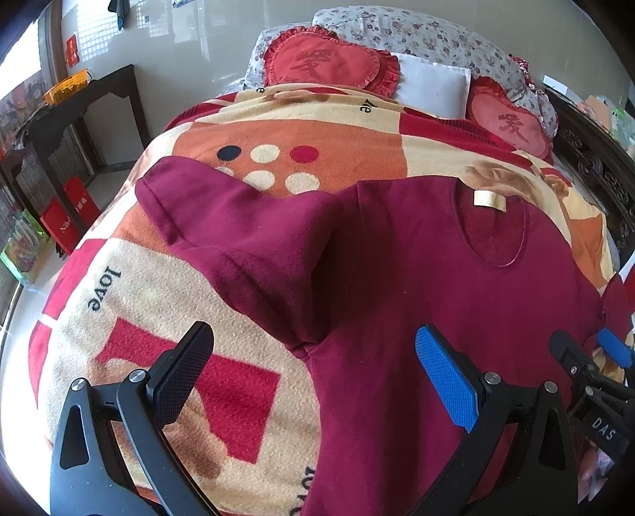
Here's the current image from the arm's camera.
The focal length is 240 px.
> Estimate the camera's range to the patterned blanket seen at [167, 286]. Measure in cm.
20.3 centimeters
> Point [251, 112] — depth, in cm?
34.6 centimeters
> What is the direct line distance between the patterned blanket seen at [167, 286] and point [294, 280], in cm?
13.9 centimeters
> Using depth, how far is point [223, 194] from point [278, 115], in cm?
17.4 centimeters
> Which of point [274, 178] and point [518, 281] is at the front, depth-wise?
point [518, 281]
